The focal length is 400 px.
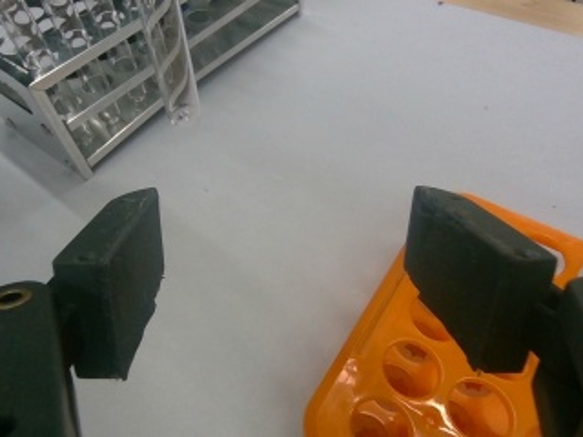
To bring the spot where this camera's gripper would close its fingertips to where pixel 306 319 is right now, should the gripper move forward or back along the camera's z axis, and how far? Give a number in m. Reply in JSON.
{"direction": "forward", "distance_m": 0.080}

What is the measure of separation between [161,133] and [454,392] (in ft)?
0.750

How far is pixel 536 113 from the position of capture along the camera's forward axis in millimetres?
279

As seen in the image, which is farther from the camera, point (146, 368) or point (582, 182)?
point (582, 182)

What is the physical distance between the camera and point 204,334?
0.188 metres

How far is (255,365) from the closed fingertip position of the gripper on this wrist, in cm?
9.2

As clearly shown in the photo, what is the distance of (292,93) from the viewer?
292mm

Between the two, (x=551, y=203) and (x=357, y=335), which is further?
(x=551, y=203)

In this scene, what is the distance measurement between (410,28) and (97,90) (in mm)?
259

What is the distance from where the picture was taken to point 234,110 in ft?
0.926

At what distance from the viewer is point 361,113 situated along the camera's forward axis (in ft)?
0.917

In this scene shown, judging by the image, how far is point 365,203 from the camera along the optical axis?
0.768 feet

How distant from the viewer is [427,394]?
131mm

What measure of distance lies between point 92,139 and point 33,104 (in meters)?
0.039

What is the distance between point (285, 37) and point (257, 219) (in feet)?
0.621

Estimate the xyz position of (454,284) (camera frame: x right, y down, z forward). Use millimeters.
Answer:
(34, 14, 87)

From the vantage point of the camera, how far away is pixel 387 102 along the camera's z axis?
0.939 feet

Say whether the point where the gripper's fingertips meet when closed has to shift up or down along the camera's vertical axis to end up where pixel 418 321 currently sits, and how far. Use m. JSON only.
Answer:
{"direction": "down", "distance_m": 0.030}

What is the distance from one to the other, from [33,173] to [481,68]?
0.329 m

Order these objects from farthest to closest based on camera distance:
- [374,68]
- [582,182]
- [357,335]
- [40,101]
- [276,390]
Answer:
[374,68] → [582,182] → [40,101] → [276,390] → [357,335]

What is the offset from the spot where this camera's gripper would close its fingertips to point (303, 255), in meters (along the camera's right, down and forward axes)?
(0.007, 0.013, 0.101)

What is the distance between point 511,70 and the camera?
30.6 centimetres

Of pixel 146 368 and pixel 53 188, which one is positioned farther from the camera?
pixel 53 188

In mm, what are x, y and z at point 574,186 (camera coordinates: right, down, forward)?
(162, -18, 241)

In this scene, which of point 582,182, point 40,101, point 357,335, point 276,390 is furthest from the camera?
point 582,182

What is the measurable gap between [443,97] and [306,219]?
0.474 ft

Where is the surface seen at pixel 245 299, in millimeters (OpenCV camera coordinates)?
(-24, 41, 199)
